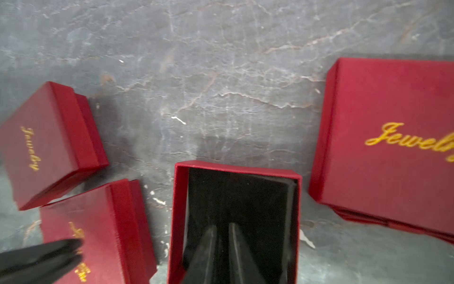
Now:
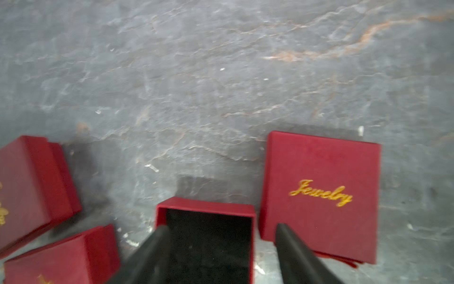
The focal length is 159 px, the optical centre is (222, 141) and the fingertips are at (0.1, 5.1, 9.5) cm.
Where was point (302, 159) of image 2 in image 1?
[389, 94]
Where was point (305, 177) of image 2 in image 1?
[393, 119]
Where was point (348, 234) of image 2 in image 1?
out of view
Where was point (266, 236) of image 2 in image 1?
[324, 199]
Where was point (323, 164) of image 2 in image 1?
[424, 99]
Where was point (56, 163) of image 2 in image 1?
[82, 114]
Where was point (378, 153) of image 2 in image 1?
out of view
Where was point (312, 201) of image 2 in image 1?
[403, 153]
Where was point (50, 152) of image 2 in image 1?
[76, 102]
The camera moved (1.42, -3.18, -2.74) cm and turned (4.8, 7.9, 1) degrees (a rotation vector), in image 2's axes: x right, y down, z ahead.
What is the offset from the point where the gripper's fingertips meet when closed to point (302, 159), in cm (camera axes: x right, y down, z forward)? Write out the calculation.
Match in image 1: (389, 94)
Lens distortion: small
With the camera's turn undone = (389, 94) rotated by (-4.8, -7.9, -1) degrees = (345, 110)
Parallax in y = 110 − 159 = -49 px
Pixels from centre = 110 − 141 = -31 px
Depth = (focal length × move down − pixels from centre × move ahead) / parallax = (159 × (-3.18) − (-31) × (-2.74)) / (-49) = (-505.62 − 84.94) / (-49) = -590.56 / (-49) = 12.1 cm
Right of the camera = (x − centre x) × depth / focal length = (302 − 222) × 12.1 / 159 = 6.1 cm
Down from the camera = (y − centre y) × depth / focal length = (159 − 141) × 12.1 / 159 = 1.4 cm
Offset = (right, down, depth) − fingertips = (6.1, 1.4, 12.1) − (0.1, 5.1, 9.5) = (6.0, -3.7, 2.6) cm
Between the fingers? no
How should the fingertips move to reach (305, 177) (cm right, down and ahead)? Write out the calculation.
Match in image 1: (393, 119)
Lens distortion: small
With the camera's turn undone = (393, 119) rotated by (-4.8, -7.9, -1) degrees = (350, 132)
Parallax in x = 350 − 305 = 45 px
Pixels from centre = 350 − 222 = 128 px
Depth = (focal length × move right − pixels from centre × move ahead) / parallax = (159 × 1.42 − 128 × (-2.74)) / 45 = (225.78 − (-350.72)) / 45 = 576.5 / 45 = 12.8 cm
Right of the camera ≈ 6.7 cm
Down from the camera ≈ 2.7 cm
Offset = (right, down, depth) − fingertips = (6.7, 2.7, 12.8) − (0.1, 5.1, 9.5) = (6.6, -2.4, 3.3) cm
Between the fingers? no
